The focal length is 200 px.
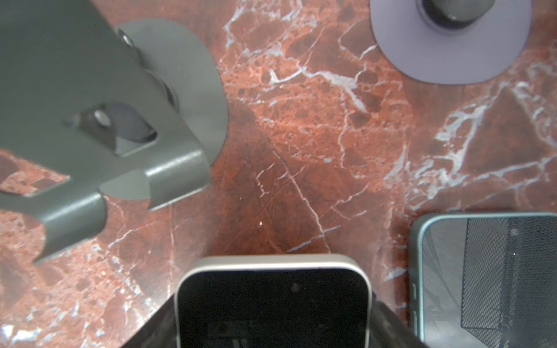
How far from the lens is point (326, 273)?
71 millimetres

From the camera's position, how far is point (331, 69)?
0.100m

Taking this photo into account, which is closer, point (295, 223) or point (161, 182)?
point (161, 182)

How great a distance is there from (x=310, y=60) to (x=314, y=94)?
0.017 m

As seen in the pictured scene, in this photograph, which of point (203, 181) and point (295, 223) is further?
point (295, 223)

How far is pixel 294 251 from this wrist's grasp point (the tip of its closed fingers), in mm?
20

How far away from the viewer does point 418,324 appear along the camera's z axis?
0.303 ft

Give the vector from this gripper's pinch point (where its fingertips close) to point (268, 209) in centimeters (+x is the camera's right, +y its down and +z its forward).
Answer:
(-0.1, -3.4, 0.5)

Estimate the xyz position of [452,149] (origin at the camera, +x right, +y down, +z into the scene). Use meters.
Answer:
(0.092, -0.013, 0.100)

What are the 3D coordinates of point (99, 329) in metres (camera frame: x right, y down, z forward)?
(-0.086, 0.072, 0.098)

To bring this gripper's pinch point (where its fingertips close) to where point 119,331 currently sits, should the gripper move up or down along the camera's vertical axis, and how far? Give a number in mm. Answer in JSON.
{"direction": "down", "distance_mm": 22}

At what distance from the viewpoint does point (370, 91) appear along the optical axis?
0.100 meters

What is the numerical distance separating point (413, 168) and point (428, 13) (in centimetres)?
7.4

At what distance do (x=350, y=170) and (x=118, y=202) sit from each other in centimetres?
11.8

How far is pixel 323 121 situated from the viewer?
10.0 centimetres

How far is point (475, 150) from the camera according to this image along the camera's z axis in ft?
0.327

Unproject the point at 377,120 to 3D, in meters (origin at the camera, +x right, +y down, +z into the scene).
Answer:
(0.054, -0.026, 0.100)

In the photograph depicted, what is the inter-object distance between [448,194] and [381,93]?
0.193ft

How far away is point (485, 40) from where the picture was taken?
0.099 m

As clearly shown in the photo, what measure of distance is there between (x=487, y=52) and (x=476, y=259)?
0.316 feet

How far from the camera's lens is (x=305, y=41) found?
10.1 centimetres

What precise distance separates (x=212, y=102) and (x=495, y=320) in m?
0.167

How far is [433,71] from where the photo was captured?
0.100 metres

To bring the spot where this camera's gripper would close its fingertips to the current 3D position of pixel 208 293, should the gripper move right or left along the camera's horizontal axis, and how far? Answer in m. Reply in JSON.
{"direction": "left", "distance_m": 0.021}
